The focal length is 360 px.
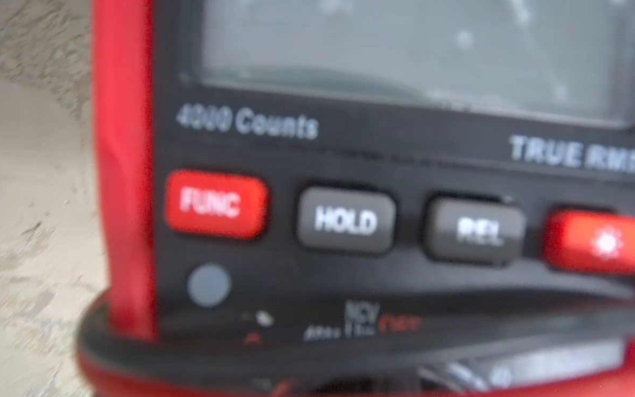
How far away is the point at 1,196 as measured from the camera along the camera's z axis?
0.986ft

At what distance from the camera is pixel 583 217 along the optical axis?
4.7cm

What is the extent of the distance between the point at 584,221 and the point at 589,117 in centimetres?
1.3

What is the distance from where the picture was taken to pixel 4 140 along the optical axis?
12.30 inches

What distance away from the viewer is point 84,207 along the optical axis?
30.7cm

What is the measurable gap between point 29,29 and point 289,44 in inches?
15.37

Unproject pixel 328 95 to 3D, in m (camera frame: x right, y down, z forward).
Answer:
(0.002, -0.012, 0.048)

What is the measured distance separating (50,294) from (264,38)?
1.034 feet

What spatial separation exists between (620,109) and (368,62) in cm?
3.5

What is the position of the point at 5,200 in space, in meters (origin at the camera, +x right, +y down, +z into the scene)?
(-0.231, 0.003, 0.300)

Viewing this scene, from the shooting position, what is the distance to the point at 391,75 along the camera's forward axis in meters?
0.047

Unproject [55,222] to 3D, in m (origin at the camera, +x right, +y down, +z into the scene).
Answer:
(-0.197, 0.018, 0.301)

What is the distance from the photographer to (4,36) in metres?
0.335

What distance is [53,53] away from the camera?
33.8 centimetres

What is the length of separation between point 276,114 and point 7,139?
353mm

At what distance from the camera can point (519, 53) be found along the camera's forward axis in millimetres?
45

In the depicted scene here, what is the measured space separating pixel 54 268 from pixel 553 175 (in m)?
0.338

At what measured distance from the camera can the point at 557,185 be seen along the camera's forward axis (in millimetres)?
46
